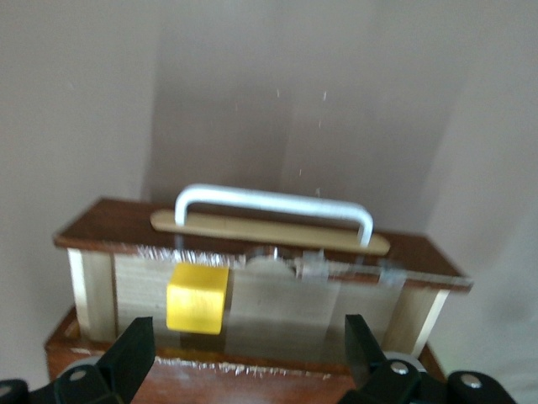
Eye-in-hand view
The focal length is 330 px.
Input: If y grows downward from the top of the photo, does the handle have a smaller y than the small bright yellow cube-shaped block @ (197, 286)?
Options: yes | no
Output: yes
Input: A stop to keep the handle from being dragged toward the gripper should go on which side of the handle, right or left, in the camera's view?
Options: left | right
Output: right
